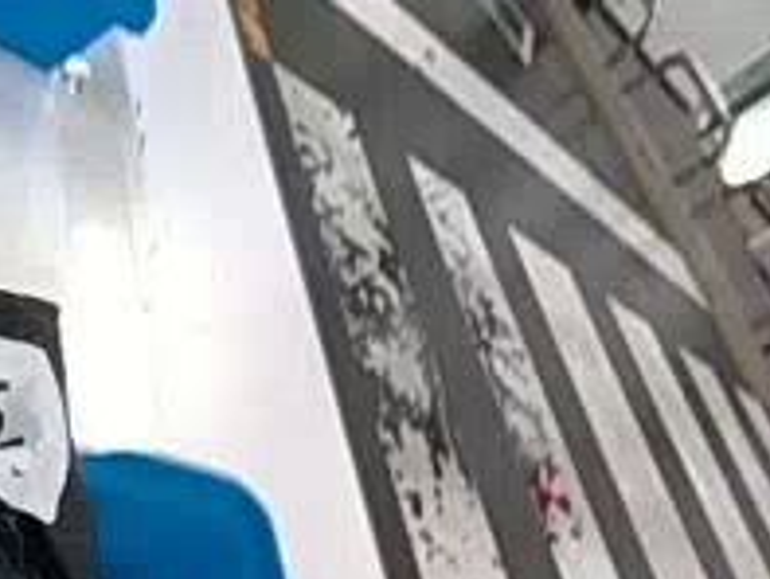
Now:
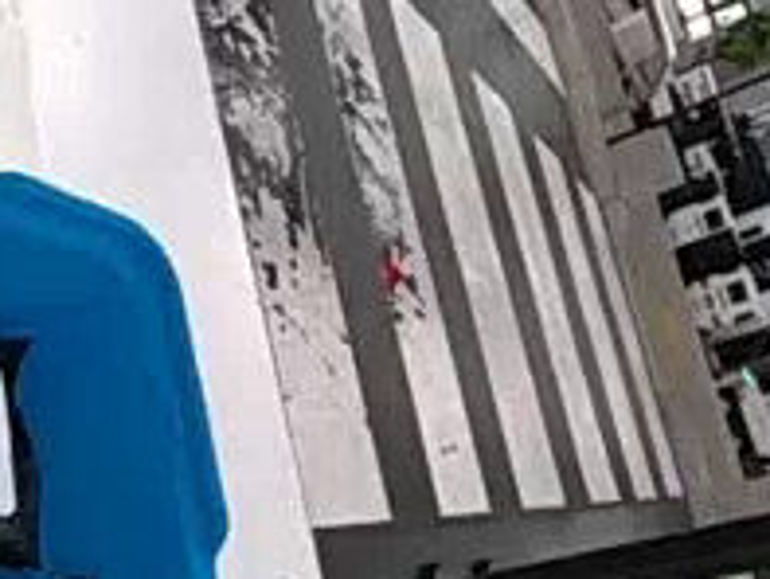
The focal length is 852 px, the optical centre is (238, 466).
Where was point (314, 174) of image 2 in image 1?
[454, 405]
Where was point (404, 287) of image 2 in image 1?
[556, 507]
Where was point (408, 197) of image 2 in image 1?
[553, 420]
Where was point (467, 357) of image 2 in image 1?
[635, 577]
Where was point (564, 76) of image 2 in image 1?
[706, 293]
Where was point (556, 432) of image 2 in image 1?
out of view
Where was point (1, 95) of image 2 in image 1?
[132, 379]
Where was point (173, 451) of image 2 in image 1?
out of view
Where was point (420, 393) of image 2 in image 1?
out of view
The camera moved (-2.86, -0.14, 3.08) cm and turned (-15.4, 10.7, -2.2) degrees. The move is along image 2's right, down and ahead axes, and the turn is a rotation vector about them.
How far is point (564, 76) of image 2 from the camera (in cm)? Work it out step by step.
In image 1: (706, 293)
Lens distortion: small
With the camera's turn undone = (706, 293) rotated by (15.4, -10.7, 2.2) degrees = (557, 76)
Disparity in x = 557 - 564 = -7 px, too small to triangulate
Depth ≈ 588.2 cm
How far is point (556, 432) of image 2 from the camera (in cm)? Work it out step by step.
In image 1: out of view, so can't triangulate
Depth ≈ 365.0 cm
